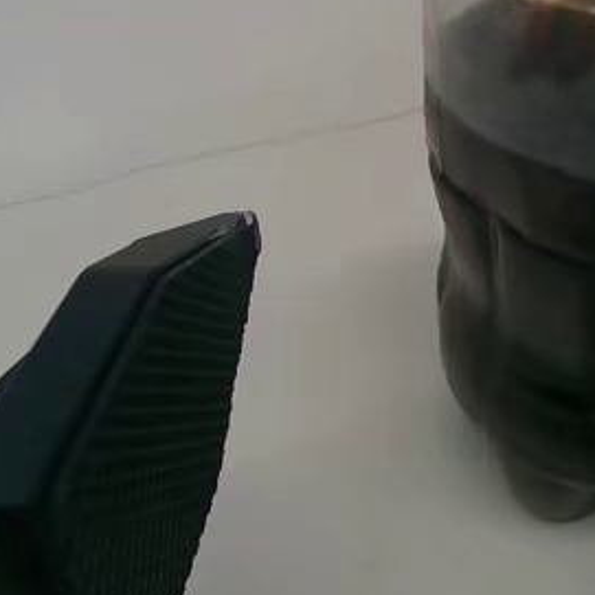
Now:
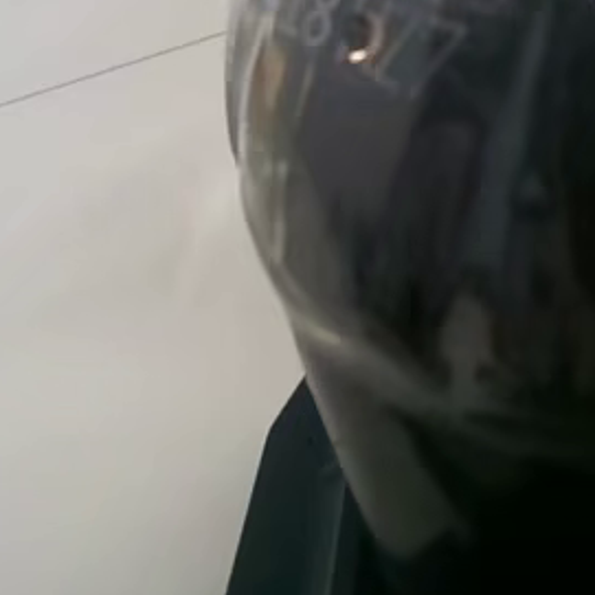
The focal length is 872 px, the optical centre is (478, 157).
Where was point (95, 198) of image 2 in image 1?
out of view
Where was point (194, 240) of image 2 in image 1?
out of view
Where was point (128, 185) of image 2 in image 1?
out of view
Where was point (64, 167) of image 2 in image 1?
out of view
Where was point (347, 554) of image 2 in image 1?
on the gripper
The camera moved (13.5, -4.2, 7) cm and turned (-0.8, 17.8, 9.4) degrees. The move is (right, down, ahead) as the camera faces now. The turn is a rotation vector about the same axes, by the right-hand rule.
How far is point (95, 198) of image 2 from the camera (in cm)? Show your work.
Match in image 1: out of view, so can't triangulate
Estimated depth ≈ 19.8 cm
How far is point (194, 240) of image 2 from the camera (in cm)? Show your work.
Match in image 1: out of view, so can't triangulate
Estimated depth ≈ 18.8 cm
